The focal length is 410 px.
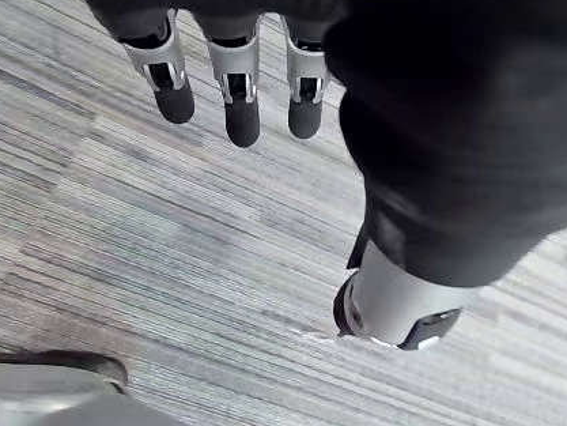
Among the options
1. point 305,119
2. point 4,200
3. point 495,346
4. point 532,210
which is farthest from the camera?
point 495,346

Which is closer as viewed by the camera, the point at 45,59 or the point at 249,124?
the point at 249,124

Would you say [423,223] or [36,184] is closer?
[423,223]

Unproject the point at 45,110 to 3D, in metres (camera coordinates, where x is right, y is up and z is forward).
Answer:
(-0.277, 0.119, 0.474)

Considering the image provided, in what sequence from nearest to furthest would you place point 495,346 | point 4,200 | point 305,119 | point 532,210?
1. point 532,210
2. point 305,119
3. point 4,200
4. point 495,346

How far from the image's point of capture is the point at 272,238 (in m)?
0.539

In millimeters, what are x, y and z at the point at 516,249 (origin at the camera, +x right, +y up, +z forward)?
(50, -8, 89)

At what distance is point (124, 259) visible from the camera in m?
0.485

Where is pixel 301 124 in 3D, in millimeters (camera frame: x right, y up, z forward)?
(9, 44, 200)

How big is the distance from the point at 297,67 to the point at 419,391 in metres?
0.555

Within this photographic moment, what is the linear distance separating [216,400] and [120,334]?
13.8cm

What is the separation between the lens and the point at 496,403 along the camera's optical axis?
61.9 cm

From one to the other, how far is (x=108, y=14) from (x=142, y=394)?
47.2 cm

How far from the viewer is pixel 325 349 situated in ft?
1.797

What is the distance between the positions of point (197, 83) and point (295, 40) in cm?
41.9

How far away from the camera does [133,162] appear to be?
1.629 feet

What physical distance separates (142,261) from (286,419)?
263 millimetres

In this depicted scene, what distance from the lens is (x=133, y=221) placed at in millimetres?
491

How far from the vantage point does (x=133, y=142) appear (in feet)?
1.635

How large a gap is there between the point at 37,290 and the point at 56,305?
26mm

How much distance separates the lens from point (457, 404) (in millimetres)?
599

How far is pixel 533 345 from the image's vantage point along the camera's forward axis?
2.133ft

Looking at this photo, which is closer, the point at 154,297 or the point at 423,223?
the point at 423,223
